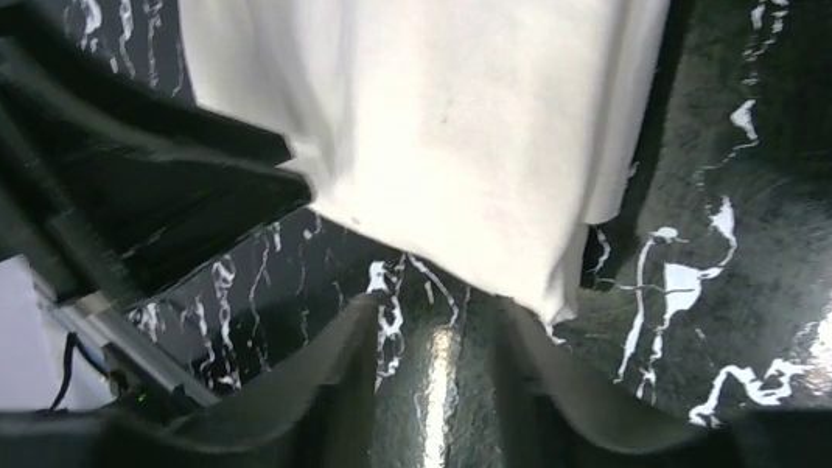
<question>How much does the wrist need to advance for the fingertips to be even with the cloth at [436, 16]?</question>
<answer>0.107 meters.</answer>
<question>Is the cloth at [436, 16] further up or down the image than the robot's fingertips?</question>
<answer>Up.</answer>
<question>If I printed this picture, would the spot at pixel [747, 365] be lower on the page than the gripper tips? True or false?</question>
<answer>True.</answer>
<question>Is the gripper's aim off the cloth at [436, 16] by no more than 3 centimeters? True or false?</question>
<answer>True.</answer>
